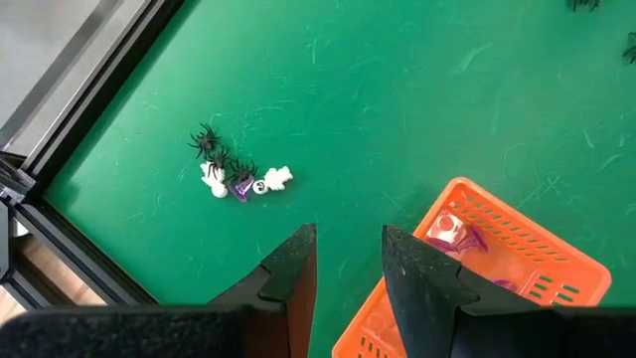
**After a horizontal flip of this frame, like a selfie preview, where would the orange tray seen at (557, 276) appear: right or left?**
left

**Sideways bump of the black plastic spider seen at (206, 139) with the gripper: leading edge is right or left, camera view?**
left

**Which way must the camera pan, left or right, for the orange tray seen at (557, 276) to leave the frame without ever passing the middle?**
left

